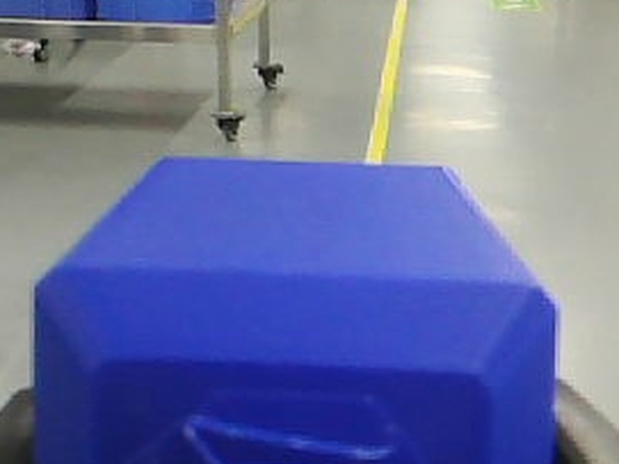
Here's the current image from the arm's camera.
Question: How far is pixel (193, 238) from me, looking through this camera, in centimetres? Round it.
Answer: It's about 11 cm away.

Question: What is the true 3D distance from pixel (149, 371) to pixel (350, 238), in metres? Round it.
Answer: roughly 0.03 m

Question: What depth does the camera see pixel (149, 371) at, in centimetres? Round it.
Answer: Estimated at 9 cm.

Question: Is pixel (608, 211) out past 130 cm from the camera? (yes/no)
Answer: Yes

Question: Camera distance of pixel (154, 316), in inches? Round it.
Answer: About 4 in from the camera.

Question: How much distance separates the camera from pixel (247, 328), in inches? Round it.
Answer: I'd say 4 in.

